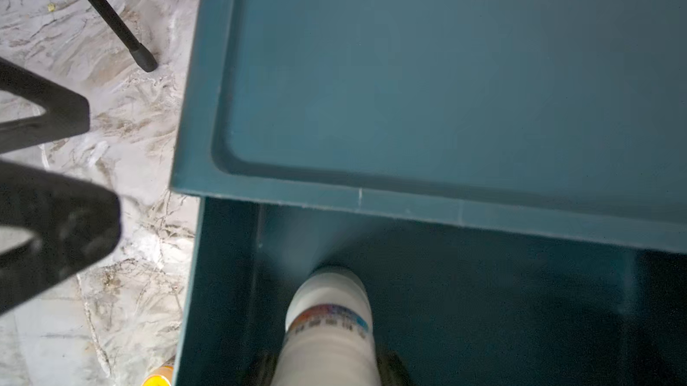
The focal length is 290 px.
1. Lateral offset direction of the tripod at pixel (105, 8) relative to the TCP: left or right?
Left, judging by the image.
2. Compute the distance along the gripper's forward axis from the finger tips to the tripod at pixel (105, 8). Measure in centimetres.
It's 25.4 cm.
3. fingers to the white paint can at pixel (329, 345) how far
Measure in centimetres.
The white paint can at pixel (329, 345) is 1.9 cm away.
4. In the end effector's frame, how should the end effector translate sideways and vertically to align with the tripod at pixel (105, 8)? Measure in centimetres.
The in-plane displacement from the gripper axis to the tripod at pixel (105, 8) amounts to 21.0 cm to the left and 11.5 cm up.
